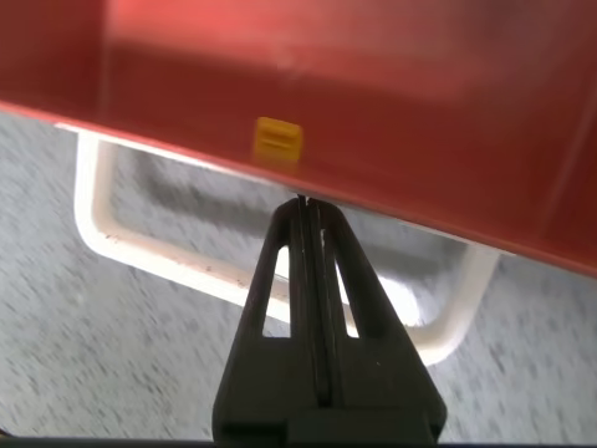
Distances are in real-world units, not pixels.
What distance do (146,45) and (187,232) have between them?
0.274 feet

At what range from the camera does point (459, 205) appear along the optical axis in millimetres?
140

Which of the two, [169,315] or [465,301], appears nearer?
[465,301]

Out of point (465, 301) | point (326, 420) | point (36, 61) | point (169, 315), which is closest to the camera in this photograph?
point (326, 420)

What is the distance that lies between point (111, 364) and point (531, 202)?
0.725ft

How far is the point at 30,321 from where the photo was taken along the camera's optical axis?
0.231 meters

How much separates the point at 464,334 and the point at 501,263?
32 mm

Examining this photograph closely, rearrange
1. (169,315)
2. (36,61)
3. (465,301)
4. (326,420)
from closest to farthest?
(326,420) → (36,61) → (465,301) → (169,315)

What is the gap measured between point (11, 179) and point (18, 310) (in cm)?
8.0

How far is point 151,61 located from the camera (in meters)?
0.158

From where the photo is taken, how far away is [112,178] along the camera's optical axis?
0.638 feet

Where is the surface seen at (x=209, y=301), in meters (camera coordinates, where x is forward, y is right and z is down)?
(0.199, -0.044, 0.039)

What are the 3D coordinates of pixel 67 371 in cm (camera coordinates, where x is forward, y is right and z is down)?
(23.2, -13.9, 8.9)

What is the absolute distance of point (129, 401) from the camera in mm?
226

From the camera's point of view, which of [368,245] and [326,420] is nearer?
[326,420]

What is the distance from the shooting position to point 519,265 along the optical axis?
0.162 m

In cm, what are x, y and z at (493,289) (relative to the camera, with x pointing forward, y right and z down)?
(16.7, 7.8, 2.6)

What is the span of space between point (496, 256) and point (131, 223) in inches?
6.56

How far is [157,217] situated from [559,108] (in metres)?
0.169

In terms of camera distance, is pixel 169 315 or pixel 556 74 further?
pixel 169 315

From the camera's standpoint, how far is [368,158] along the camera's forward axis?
0.470 ft

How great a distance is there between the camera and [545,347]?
0.548ft

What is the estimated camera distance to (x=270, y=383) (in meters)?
0.072
